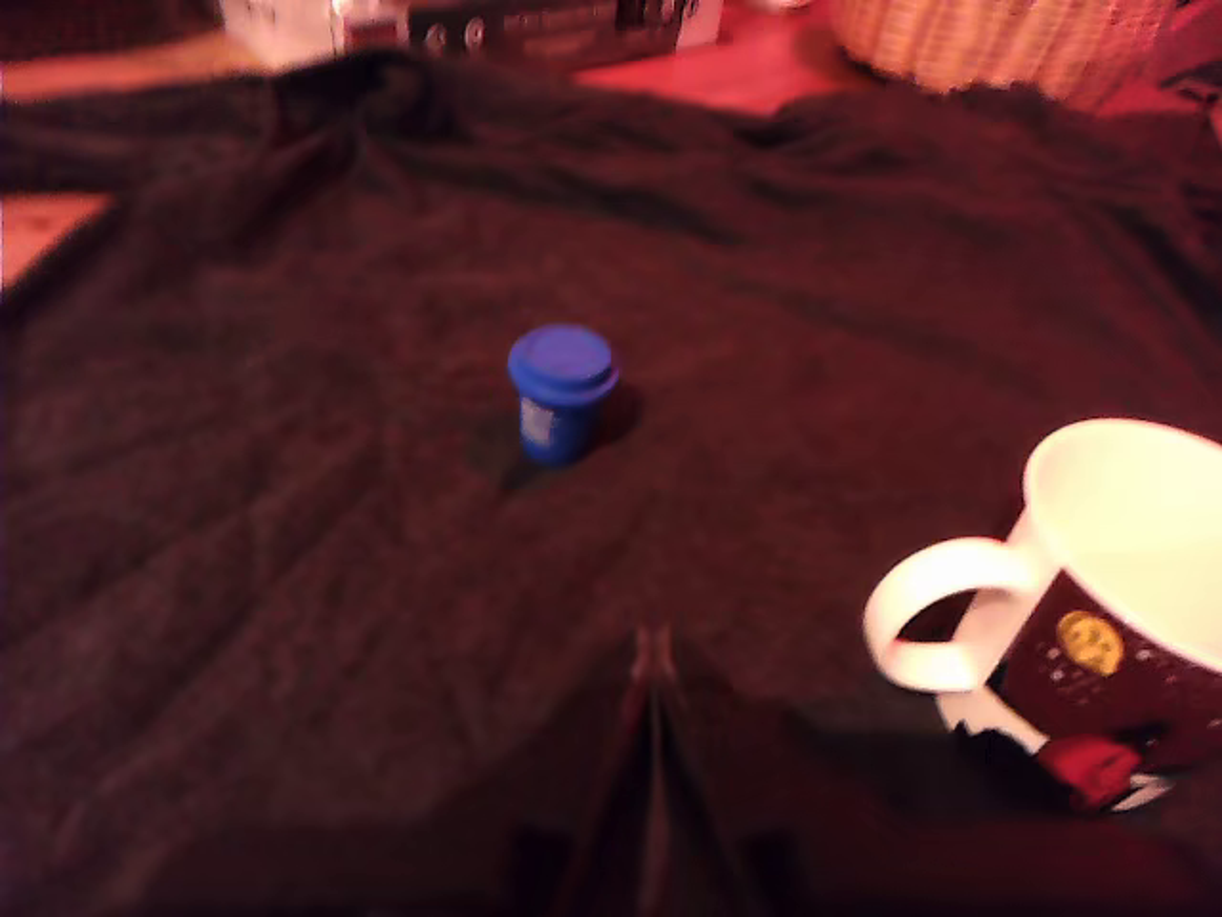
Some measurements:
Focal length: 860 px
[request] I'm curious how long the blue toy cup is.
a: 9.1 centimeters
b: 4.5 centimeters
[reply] b
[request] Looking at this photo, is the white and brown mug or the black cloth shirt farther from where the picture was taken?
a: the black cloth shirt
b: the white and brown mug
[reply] a
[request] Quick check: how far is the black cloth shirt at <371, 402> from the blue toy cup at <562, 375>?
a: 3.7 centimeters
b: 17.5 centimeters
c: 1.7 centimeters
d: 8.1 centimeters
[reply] d
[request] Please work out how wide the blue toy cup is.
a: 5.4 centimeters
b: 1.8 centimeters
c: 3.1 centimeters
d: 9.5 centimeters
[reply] c
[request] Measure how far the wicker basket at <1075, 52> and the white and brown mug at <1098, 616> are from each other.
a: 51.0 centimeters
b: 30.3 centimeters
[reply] a
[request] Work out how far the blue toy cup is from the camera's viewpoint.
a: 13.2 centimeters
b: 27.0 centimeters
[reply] b
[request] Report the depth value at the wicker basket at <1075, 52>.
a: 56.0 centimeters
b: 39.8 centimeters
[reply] a
